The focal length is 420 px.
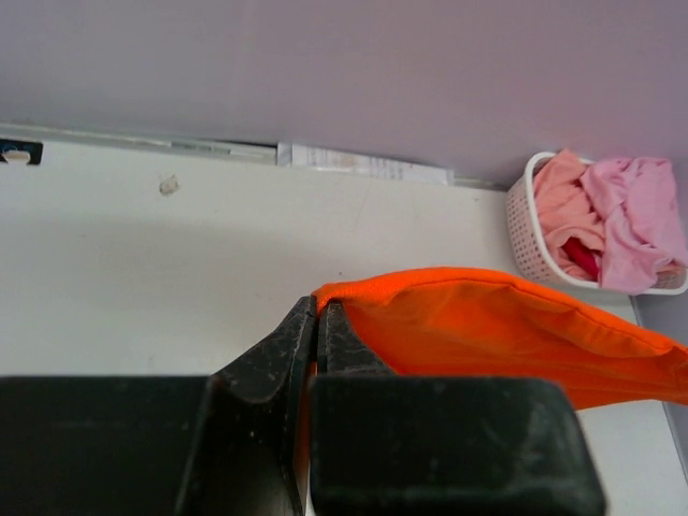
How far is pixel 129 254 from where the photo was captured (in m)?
0.527

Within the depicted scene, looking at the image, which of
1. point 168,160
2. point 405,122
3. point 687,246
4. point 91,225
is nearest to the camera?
point 91,225

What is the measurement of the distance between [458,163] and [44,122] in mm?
639

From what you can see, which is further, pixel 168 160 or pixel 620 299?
pixel 620 299

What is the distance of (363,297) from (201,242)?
1.502 ft

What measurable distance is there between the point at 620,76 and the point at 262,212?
1.722 ft

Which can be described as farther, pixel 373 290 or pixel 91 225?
pixel 91 225

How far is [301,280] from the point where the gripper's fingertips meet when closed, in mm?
445

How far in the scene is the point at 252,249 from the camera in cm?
58.3

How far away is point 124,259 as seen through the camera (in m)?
0.523

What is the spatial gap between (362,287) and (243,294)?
43.1 cm

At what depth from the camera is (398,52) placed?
0.501m

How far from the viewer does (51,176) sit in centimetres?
52.5

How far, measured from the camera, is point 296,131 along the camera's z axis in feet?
2.097

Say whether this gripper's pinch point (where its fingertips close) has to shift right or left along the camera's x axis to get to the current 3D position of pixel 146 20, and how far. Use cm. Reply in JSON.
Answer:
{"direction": "left", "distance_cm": 19.0}

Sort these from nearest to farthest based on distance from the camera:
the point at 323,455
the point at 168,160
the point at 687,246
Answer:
the point at 323,455
the point at 168,160
the point at 687,246

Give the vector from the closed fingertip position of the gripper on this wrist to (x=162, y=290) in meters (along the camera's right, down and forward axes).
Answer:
(-0.211, 0.019, 0.377)

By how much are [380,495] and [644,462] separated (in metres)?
0.889

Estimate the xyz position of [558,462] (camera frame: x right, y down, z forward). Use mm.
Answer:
(16, 15, 30)

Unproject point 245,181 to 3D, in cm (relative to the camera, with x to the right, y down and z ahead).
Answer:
(-13.1, -11.7, 61.2)

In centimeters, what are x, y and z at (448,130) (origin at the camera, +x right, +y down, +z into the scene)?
(17.7, -20.6, 66.0)

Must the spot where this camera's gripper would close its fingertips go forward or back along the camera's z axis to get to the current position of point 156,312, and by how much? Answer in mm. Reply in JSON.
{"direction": "forward", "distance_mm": 367}

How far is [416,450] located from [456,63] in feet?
1.897

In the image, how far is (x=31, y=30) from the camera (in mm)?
427

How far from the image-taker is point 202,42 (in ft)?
1.521

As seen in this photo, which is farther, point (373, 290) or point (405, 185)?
point (405, 185)

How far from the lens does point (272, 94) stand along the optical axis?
0.555m
